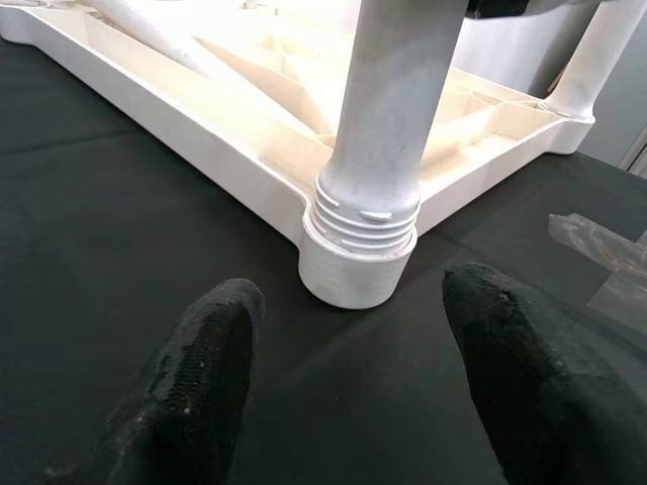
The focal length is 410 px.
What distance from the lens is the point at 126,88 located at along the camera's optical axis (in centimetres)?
28.6

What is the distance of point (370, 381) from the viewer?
0.17 meters

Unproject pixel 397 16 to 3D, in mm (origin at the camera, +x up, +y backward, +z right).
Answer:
(68, -124, 22)

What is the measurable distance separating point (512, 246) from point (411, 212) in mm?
142

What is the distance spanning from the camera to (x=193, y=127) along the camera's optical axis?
0.802 feet

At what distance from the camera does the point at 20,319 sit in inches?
6.50

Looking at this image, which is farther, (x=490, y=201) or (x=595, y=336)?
(x=490, y=201)

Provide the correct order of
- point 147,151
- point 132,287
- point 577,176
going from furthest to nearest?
point 577,176 > point 147,151 > point 132,287

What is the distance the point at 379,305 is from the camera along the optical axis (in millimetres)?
207

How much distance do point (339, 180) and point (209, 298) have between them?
0.10 metres

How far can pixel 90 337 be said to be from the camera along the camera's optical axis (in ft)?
0.54

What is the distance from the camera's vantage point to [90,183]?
0.24 m

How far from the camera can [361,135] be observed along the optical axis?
0.15 meters

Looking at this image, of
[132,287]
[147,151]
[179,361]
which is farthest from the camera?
[147,151]

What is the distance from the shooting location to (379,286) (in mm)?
190

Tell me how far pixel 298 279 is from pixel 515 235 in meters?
0.17

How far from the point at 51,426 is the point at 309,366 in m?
0.09

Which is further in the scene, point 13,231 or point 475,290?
point 13,231

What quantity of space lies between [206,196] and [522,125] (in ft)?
1.18

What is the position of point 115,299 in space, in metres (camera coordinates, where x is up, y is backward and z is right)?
(-0.025, -0.180, -0.093)

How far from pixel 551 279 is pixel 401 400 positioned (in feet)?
0.48

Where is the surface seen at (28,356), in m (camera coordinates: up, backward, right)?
(-0.043, -0.153, -0.111)

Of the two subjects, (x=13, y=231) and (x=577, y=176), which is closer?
(x=13, y=231)
